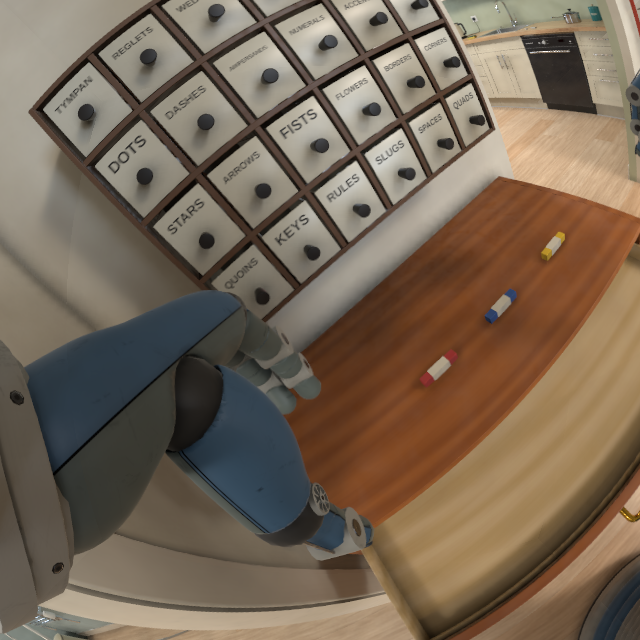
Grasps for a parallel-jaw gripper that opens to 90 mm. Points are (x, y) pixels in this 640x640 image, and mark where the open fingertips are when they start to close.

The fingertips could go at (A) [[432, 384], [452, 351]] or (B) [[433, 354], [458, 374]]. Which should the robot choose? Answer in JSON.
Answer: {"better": "B", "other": "finger_hits_object"}

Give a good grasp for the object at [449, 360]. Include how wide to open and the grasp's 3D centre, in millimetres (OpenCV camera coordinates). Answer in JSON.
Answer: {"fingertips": [[432, 362], [447, 376]], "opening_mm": 39, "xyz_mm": [188, 78, 480]}

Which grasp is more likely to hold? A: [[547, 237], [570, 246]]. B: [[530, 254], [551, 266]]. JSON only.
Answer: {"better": "A", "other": "slips"}

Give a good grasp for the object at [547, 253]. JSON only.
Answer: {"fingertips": [[539, 243], [568, 252]]}

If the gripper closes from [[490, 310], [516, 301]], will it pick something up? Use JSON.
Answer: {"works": false, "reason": "finger_hits_object"}

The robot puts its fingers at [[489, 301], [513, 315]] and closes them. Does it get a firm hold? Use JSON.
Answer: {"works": true}

